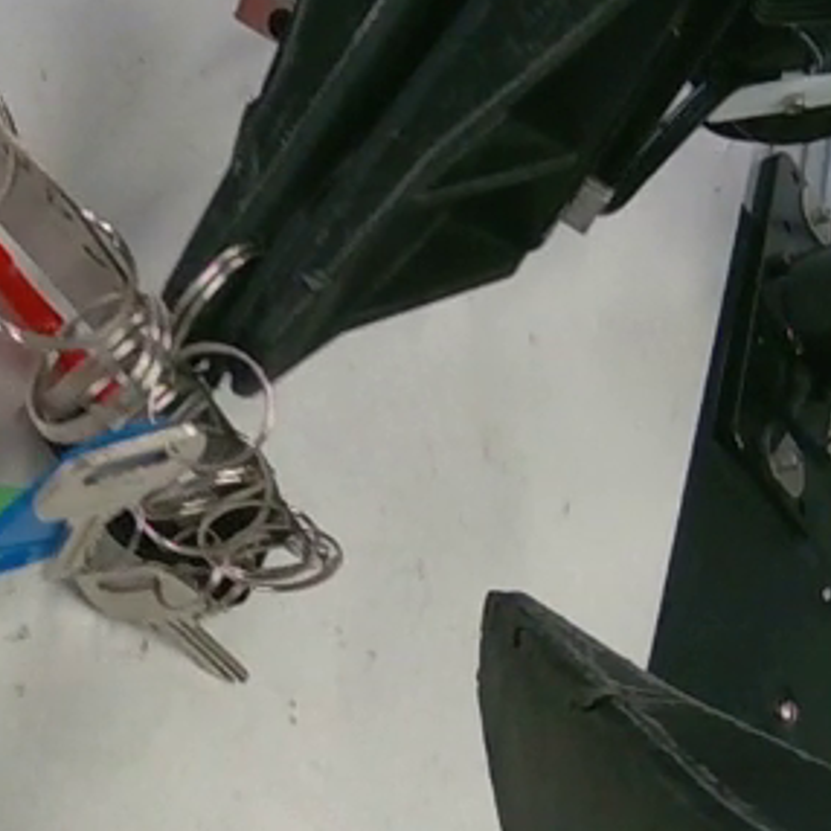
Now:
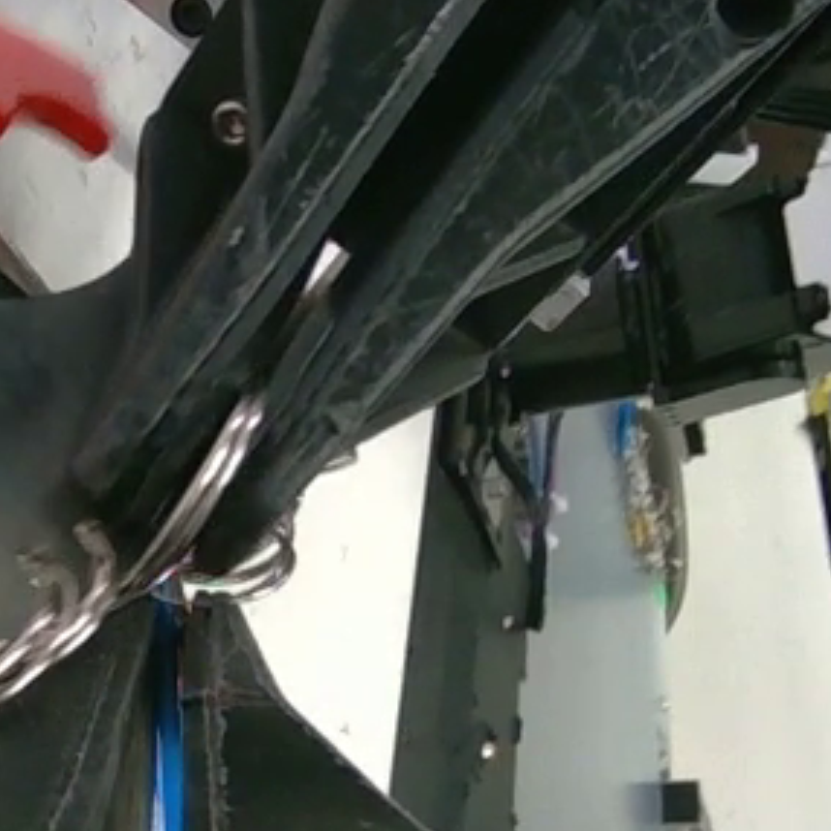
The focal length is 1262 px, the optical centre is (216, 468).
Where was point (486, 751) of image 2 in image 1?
[786, 712]
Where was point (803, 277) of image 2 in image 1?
out of view
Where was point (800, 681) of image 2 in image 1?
out of view
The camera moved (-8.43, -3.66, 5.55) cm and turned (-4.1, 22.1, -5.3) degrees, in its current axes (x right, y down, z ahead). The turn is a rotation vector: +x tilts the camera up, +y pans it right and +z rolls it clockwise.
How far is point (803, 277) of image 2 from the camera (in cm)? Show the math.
Match in image 1: out of view, so can't triangulate
Depth by eye ≈ 44.8 cm
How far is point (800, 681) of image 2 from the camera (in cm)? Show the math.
Match in image 1: out of view, so can't triangulate
Depth by eye ≈ 269.0 cm
